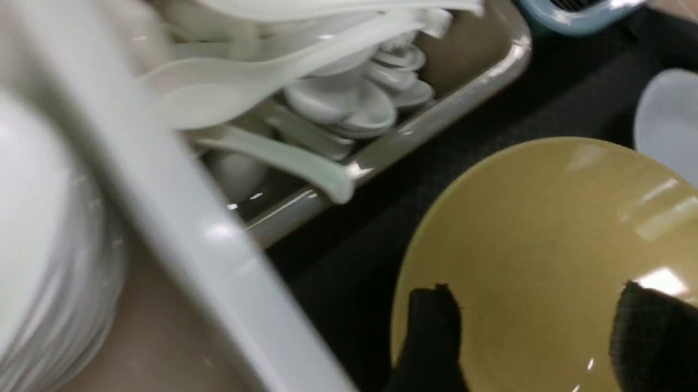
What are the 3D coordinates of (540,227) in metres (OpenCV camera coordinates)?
(0.124, 0.017, 0.324)

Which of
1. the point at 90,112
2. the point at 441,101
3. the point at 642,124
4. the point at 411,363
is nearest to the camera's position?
the point at 411,363

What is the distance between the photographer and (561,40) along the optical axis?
41.9cm

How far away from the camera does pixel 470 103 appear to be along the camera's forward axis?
10.79 inches

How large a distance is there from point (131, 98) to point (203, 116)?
92mm

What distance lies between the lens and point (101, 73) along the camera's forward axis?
0.573 feet

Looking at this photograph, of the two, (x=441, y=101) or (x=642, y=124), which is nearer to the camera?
(x=441, y=101)

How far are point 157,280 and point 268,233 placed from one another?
10.0 cm

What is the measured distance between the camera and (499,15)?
0.302 metres

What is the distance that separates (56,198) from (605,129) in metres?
0.392

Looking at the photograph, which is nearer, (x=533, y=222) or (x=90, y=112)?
(x=90, y=112)

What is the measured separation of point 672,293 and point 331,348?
222 millimetres

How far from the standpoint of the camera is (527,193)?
1.006 ft

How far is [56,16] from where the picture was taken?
0.580 ft

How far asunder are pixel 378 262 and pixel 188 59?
6.62 inches

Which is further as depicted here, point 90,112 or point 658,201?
point 658,201

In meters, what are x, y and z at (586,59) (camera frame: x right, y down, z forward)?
(0.200, -0.122, 0.422)

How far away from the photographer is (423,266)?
272 mm

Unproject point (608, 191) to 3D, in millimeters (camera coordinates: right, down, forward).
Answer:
(161, -6, 310)

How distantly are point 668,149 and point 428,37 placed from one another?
224 mm

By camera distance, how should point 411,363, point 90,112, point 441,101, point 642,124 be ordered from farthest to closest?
point 642,124 → point 441,101 → point 90,112 → point 411,363

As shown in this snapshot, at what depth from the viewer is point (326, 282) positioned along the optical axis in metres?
0.312

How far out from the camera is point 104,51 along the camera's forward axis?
17.6cm
